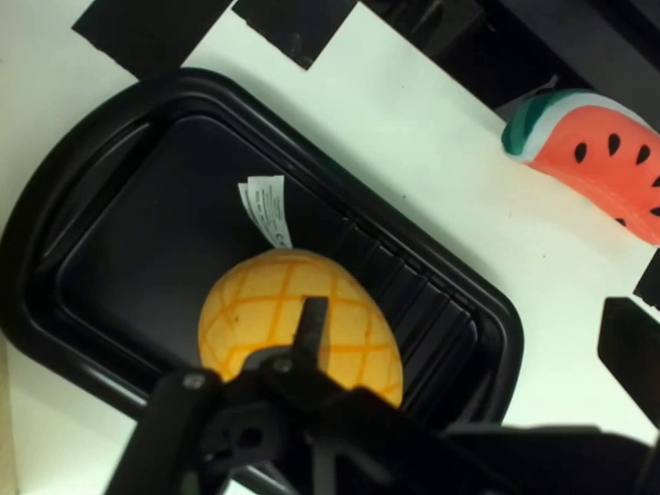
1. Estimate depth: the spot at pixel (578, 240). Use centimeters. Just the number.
30.0
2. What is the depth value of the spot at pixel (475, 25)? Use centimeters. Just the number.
28.6
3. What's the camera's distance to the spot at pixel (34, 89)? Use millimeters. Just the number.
258
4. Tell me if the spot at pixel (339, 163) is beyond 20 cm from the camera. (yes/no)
yes
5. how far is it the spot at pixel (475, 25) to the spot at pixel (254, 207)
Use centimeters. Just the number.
16.4
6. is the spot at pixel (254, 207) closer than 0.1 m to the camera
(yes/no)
no
